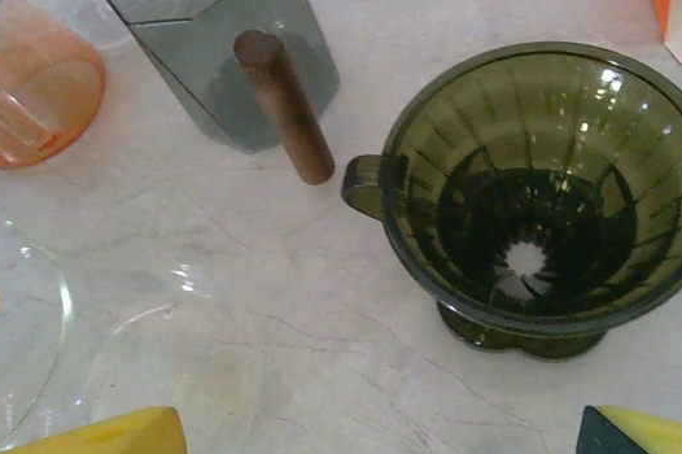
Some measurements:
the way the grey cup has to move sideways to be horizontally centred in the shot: right.
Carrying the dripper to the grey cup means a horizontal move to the left in the frame.
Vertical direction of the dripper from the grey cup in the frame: down
